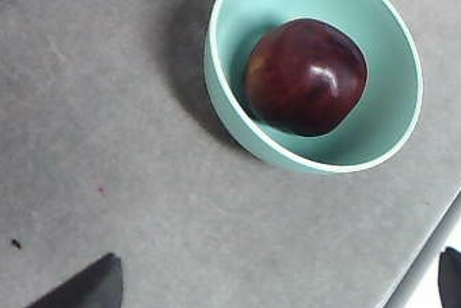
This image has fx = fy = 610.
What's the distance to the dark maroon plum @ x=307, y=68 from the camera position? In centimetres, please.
29.9 centimetres.
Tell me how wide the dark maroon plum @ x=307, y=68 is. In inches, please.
2.3 inches.
